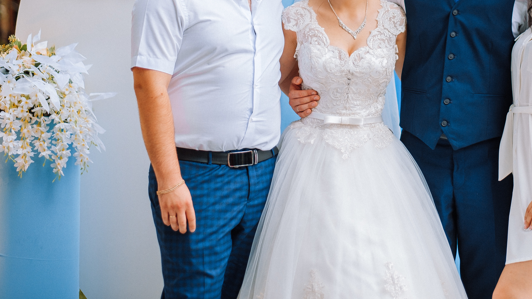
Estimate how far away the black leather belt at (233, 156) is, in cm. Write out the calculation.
Endpoints: (177, 154), (276, 154)
True span ~ 28.3 cm
Span in pixels = 276 - 177 = 99 px
Focal length ~ 1670 px
Distance from the camera = focal length * true span / span in pixels = 1670 * 28.3 / 99 = 477.4 cm
